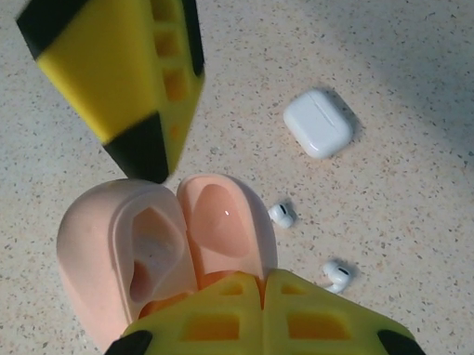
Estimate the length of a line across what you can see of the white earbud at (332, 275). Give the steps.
Physical span ≈ 2.2 cm
Edges: (323, 267), (345, 287)
Apparent span = √((345 - 323)² + (287 - 267)²) = 30 px
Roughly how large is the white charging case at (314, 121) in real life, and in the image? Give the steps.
Physical span ≈ 5.7 cm
Edges: (297, 98), (337, 151)
Apparent span = √((337 - 297)² + (151 - 98)²) = 66 px
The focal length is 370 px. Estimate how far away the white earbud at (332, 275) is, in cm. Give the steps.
Depth = focal length × physical span / apparent span = 370 × 2.2 / 30 = 27.1 cm
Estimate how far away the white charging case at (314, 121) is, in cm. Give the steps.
Depth = focal length × physical span / apparent span = 370 × 5.7 / 66 = 32.0 cm
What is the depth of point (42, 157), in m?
0.367
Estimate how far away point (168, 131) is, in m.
0.107
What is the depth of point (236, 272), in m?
0.089
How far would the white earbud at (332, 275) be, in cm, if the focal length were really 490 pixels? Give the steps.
Depth = focal length × physical span / apparent span = 490 × 2.2 / 30 = 35.9 cm
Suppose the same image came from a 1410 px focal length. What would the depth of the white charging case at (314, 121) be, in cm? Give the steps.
Depth = focal length × physical span / apparent span = 1410 × 5.7 / 66 = 121.8 cm
